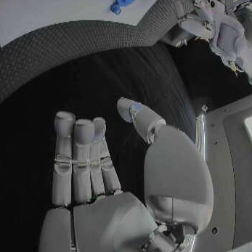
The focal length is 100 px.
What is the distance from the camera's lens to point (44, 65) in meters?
0.174

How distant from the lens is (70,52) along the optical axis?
0.216m

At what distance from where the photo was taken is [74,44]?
20.2 cm

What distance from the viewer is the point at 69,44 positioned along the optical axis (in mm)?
191

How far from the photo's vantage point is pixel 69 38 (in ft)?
0.571

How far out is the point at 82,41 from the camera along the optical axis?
0.213 m

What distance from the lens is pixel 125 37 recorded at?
34.9cm

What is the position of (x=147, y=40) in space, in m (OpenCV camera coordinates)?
(0.130, -0.423, 0.517)

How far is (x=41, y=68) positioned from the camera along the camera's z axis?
0.565 feet

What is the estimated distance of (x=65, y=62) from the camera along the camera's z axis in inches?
9.16

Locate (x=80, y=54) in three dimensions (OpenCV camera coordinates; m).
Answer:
(-0.137, -0.179, 0.253)

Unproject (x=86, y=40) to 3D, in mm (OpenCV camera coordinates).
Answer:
(-107, -191, 221)
